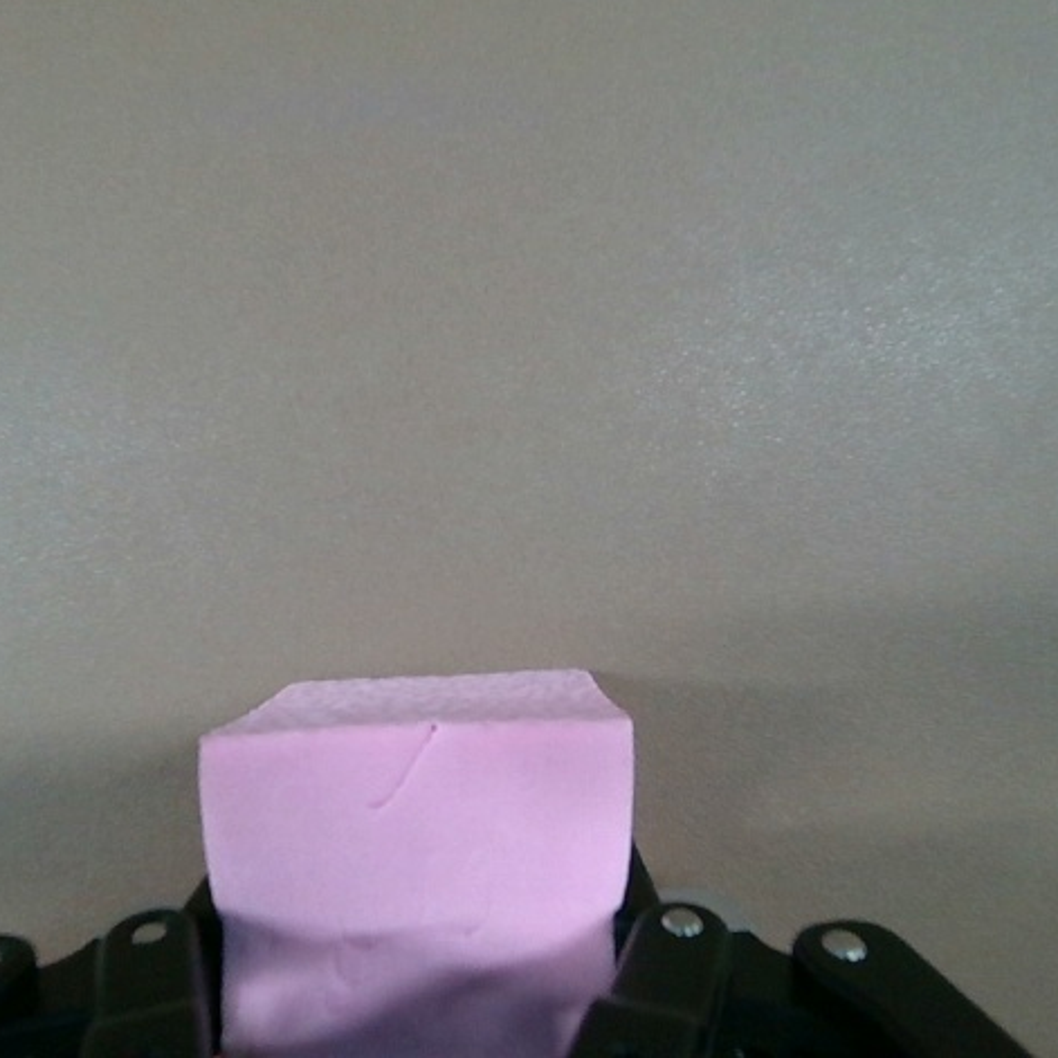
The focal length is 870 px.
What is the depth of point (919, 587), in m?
0.178
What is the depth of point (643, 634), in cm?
18.0
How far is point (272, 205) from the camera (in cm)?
18.6
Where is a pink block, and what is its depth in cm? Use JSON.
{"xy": [416, 838], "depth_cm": 11.6}
